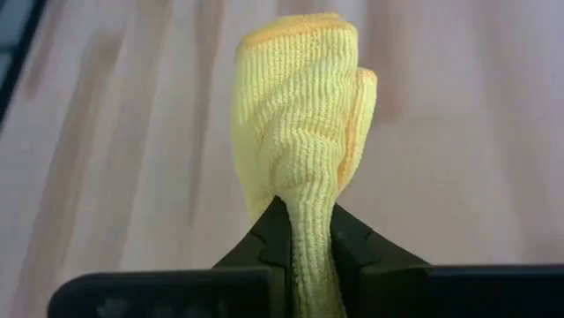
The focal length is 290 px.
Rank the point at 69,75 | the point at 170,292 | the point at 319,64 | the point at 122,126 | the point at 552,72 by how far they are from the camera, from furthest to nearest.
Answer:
the point at 69,75, the point at 122,126, the point at 552,72, the point at 319,64, the point at 170,292

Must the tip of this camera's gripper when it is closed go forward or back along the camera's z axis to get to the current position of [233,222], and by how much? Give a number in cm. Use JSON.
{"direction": "forward", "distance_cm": 6.3}

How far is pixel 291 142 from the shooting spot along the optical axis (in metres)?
0.10

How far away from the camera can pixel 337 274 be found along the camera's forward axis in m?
0.07

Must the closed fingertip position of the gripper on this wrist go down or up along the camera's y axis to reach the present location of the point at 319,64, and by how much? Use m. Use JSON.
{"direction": "up", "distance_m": 0.053}

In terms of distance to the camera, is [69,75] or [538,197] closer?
[538,197]

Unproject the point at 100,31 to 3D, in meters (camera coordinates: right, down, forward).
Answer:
(-0.157, -0.111, 0.248)

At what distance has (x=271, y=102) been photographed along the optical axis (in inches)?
4.14

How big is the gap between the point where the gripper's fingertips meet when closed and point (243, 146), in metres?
0.04

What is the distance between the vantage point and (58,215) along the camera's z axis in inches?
7.78

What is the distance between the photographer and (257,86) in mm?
111

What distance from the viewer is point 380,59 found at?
0.19 m

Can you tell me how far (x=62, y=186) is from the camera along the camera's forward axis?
0.671ft

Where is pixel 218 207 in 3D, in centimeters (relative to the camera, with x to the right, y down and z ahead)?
(-3.8, 3.0, 17.7)

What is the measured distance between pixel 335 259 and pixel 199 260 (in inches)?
4.65

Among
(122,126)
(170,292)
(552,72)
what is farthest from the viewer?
(122,126)

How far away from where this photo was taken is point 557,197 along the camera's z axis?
0.14 meters

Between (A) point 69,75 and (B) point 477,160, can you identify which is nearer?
(B) point 477,160

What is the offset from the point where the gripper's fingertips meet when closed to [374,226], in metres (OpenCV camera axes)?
(0.041, 0.018, 0.047)

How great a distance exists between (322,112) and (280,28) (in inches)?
1.61

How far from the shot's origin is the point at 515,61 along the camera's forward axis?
0.17 metres

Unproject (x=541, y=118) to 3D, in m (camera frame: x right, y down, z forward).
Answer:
(0.144, -0.022, 0.156)

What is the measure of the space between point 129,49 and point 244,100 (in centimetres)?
17.5

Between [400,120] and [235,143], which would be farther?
[400,120]

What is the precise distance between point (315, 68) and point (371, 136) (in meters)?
0.08

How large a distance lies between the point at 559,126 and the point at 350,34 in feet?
0.44

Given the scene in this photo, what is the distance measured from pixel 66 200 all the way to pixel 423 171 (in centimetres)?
23.5
